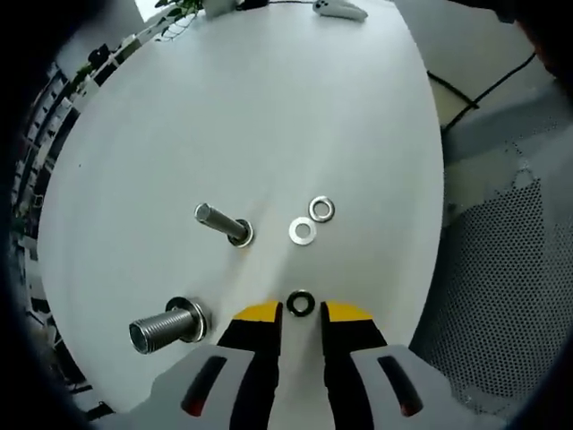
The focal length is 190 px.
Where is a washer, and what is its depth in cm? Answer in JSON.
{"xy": [320, 219], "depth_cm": 13.9}
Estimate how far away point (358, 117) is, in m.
0.16
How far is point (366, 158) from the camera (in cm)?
15.2
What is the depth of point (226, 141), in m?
0.16
